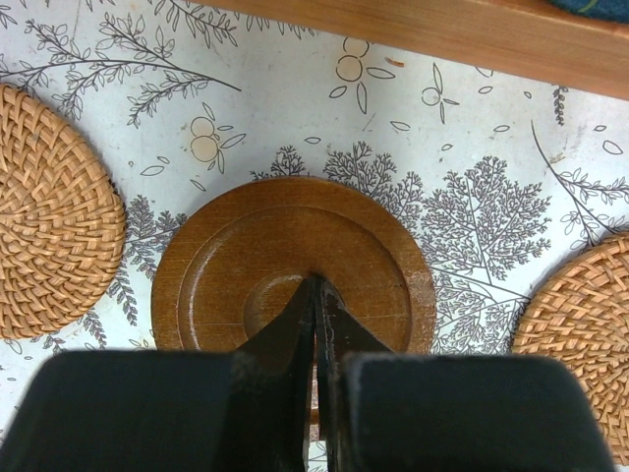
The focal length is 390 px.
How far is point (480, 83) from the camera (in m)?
0.14
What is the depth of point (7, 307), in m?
0.15
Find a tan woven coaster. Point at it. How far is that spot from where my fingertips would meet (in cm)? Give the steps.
Where the fingertips would meet: at (316, 288), depth ≈ 14.9 cm
Tan woven coaster: at (62, 213), depth ≈ 14.3 cm
Ahead = object depth - fingertip depth = 14.3 - 14.9 = -0.6 cm
Right of the fingertips ≈ -9.5 cm
Down from the fingertips ≈ -2.9 cm
Straight-line distance = sqrt(ahead^2 + right^2 + down^2) = sqrt((-0.6)^2 + (-9.5)^2 + (-2.9)^2) = 10.0 cm
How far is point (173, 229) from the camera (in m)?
0.15
